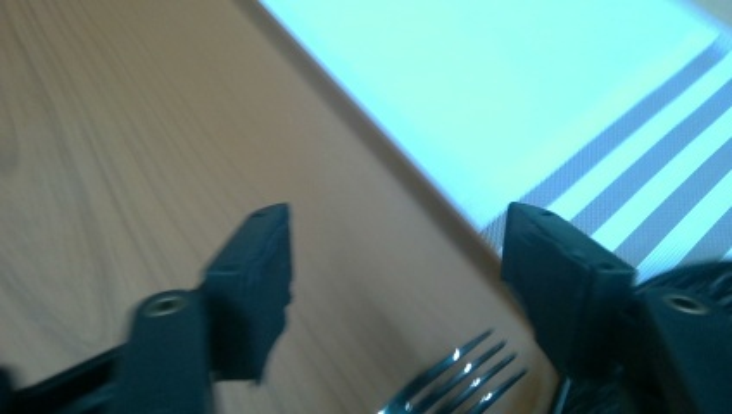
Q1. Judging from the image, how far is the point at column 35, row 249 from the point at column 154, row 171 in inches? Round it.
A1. Roughly 2 in

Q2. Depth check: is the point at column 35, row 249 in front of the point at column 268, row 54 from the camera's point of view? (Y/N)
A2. Y

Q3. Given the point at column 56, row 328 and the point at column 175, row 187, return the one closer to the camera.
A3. The point at column 56, row 328

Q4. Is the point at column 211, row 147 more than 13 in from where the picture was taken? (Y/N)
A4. N

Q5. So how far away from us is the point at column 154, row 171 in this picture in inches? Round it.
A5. Roughly 7 in

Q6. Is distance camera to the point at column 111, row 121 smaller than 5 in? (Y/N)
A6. N

